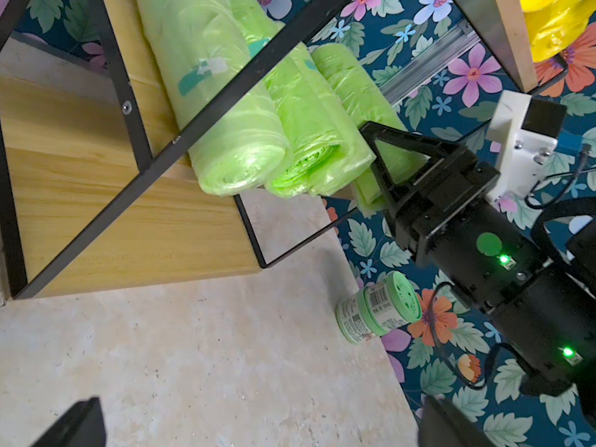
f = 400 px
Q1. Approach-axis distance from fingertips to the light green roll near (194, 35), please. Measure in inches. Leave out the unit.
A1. 6.6

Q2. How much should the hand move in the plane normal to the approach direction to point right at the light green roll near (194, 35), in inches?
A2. 1.6 to the left, 2.3 up

